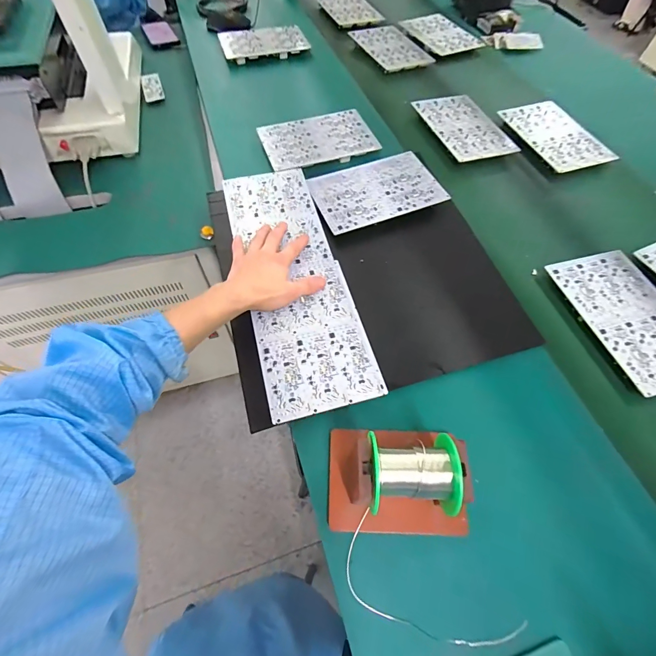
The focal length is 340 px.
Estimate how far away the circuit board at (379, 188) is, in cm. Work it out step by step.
Endpoints: (318, 208), (431, 174)
Real span ≈ 20.0 cm
Span in the image = √((431 − 318)² + (208 − 174)²) = 118 px
Distance = focal length × real span ÷ span in the image = 340 × 20.0 ÷ 118 = 57.6 cm
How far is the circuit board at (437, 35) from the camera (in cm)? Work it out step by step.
Endpoints: (399, 23), (485, 45)
Real span ≈ 23.2 cm
Span in the image = √((485 − 399)² + (45 − 23)²) = 89 px
Distance = focal length × real span ÷ span in the image = 340 × 23.2 ÷ 89 = 88.6 cm
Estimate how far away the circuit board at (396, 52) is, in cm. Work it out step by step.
Endpoints: (348, 33), (435, 60)
Real span ≈ 22.7 cm
Span in the image = √((435 − 348)² + (60 − 33)²) = 91 px
Distance = focal length × real span ÷ span in the image = 340 × 22.7 ÷ 91 = 84.8 cm
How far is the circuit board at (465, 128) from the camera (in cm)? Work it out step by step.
Endpoints: (411, 103), (520, 149)
Real span ≈ 24.0 cm
Span in the image = √((520 − 411)² + (149 − 103)²) = 118 px
Distance = focal length × real span ÷ span in the image = 340 × 24.0 ÷ 118 = 69.2 cm
